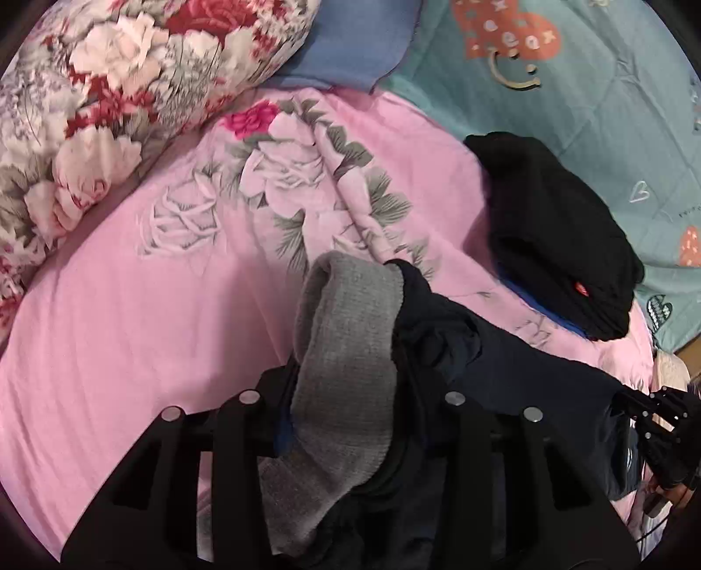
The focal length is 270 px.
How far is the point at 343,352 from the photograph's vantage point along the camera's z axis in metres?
0.088

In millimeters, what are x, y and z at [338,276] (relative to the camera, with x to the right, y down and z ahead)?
(-4, -1, 96)

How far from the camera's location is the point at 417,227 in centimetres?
19.2

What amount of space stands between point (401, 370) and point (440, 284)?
0.356ft

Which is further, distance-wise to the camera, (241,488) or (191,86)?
(191,86)

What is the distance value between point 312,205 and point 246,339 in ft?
0.336

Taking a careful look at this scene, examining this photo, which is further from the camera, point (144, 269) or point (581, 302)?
point (581, 302)

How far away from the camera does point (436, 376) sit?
0.292 feet

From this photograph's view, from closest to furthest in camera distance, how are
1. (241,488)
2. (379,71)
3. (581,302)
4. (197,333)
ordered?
(241,488)
(197,333)
(581,302)
(379,71)

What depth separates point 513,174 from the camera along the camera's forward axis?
0.597 feet

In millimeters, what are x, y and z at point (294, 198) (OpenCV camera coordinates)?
(-39, -58, 183)

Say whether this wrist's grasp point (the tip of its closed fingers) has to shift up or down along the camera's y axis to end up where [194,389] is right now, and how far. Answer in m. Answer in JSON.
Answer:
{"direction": "down", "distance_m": 0.020}

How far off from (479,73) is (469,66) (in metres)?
0.018

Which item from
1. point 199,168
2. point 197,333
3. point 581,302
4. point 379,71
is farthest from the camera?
point 379,71

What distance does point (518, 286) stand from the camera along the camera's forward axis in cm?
20.0

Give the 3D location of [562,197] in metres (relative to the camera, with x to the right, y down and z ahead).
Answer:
(0.191, -0.074, 0.178)

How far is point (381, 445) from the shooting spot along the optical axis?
7.7 centimetres

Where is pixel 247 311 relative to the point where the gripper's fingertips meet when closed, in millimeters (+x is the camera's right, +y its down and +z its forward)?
(-55, -17, 7)

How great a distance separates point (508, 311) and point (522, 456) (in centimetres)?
16.4

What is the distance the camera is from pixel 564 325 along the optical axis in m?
0.204

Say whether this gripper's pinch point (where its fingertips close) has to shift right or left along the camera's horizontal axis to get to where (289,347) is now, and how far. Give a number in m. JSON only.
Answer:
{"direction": "left", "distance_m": 0.032}

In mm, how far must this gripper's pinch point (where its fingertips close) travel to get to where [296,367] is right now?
39

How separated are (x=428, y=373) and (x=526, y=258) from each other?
14.3cm

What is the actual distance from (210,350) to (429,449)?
0.366ft

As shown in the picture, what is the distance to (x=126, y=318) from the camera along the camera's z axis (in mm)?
109

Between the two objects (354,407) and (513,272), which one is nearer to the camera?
(354,407)

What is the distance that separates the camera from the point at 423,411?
7.3 cm
